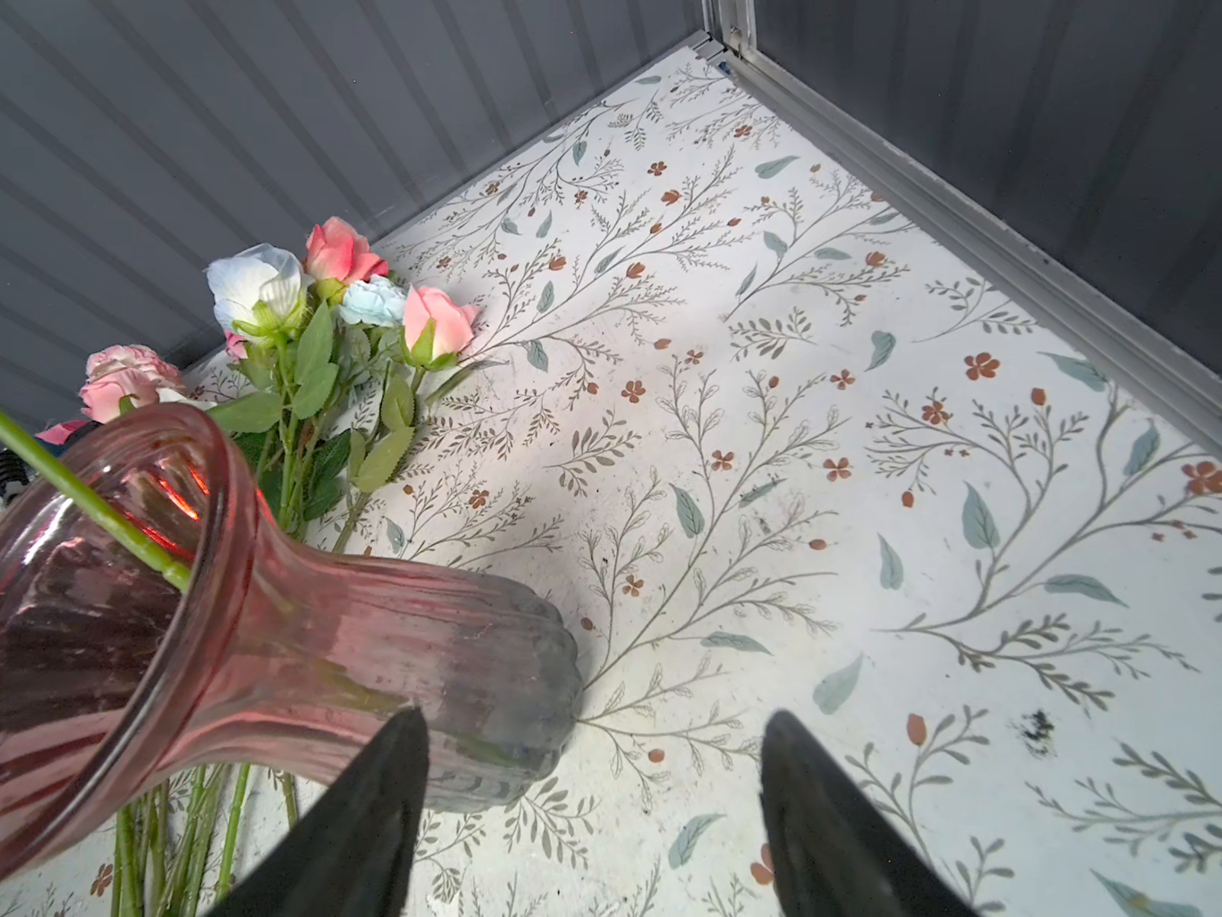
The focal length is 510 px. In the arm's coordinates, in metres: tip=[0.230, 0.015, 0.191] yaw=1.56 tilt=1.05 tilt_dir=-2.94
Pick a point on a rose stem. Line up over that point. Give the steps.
Rose stem: at (164, 565)
Going straight down, the gripper lands at: (721, 760)
Gap right in the picture ≈ -0.130 m
Gap up in the picture ≈ 0.046 m
Picture right, in the arm's axes = (cos(yaw), sin(yaw)) = (cos(1.56), sin(1.56)) = (0.011, 1.000)
Picture up, in the arm's axes = (-sin(yaw), cos(yaw)) = (-1.000, 0.011)
Move = gap right × picture right + gap up × picture up = -0.130 × (0.011, 1.000) + 0.046 × (-1.000, 0.011) = (-0.047, -0.129) m
New position = tip + move = (0.230, 0.015) + (-0.047, -0.129) = (0.183, -0.114) m
Distance to move = √((-0.047)² + (-0.129)²) = 0.137 m
Lined up already (within 0.02 m)? 0.137 ≥ 0.02, so no
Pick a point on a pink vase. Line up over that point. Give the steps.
Pink vase: at (78, 682)
Going straight down, the gripper lands at: (721, 760)
Gap right in the picture ≈ -0.145 m
Gap up in the picture ≈ 0.015 m
Picture right, in the arm's axes = (cos(yaw), sin(yaw)) = (cos(1.56), sin(1.56)) = (0.011, 1.000)
Picture up, in the arm's axes = (-sin(yaw), cos(yaw)) = (-1.000, 0.011)
Move = gap right × picture right + gap up × picture up = -0.145 × (0.011, 1.000) + 0.015 × (-1.000, 0.011) = (-0.017, -0.145) m
New position = tip + move = (0.230, 0.015) + (-0.017, -0.145) = (0.213, -0.130) m
Distance to move = √((-0.017)² + (-0.145)²) = 0.146 m
Lined up already (within 0.02 m)? 0.146 ≥ 0.02, so no
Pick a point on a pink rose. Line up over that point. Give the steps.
Pink rose: at (342, 259)
Going straight down, the gripper lands at: (721, 760)
Gap right in the picture ≈ -0.255 m
Gap up in the picture ≈ 0.339 m
Picture right, in the arm's axes = (cos(yaw), sin(yaw)) = (cos(1.56), sin(1.56)) = (0.011, 1.000)
Picture up, in the arm's axes = (-sin(yaw), cos(yaw)) = (-1.000, 0.011)
Move = gap right × picture right + gap up × picture up = -0.255 × (0.011, 1.000) + 0.339 × (-1.000, 0.011) = (-0.342, -0.251) m
New position = tip + move = (0.230, 0.015) + (-0.342, -0.251) = (-0.112, -0.236) m
Distance to move = √((-0.342)² + (-0.251)²) = 0.424 m
Lined up already (within 0.02 m)? 0.424 ≥ 0.02, so no
